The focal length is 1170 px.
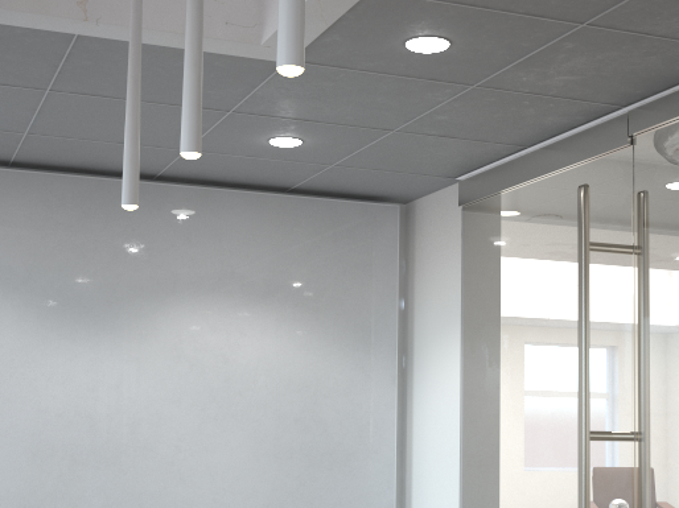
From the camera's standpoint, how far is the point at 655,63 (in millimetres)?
5644

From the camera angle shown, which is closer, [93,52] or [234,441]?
[93,52]

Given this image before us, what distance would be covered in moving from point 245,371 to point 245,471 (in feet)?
2.33

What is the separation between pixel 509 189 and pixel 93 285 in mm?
2873

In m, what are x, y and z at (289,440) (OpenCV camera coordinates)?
(-0.36, 1.34, 8.35)

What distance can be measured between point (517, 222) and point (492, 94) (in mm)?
1460

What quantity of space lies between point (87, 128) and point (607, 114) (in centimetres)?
302

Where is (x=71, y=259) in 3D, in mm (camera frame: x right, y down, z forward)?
(-1816, 38, 7951)

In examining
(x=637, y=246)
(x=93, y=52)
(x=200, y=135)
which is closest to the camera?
(x=200, y=135)

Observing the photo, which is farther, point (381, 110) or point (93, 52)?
point (381, 110)

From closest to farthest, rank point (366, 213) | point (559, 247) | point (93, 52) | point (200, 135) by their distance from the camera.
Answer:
point (200, 135) < point (93, 52) < point (559, 247) < point (366, 213)

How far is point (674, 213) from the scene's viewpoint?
598 cm

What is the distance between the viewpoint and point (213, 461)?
8.12m

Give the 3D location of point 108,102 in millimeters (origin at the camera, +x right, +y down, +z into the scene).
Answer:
(-1260, -827, 6455)

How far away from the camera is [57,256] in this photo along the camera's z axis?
26.0 ft

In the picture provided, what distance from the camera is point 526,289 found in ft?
23.9

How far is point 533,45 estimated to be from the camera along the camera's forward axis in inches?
213

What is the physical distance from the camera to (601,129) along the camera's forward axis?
6.62 meters

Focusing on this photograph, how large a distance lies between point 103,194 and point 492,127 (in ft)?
9.25

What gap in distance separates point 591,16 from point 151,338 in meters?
4.17

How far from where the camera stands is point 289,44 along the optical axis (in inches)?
115

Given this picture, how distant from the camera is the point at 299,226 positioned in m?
8.59

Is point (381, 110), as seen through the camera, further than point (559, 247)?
No
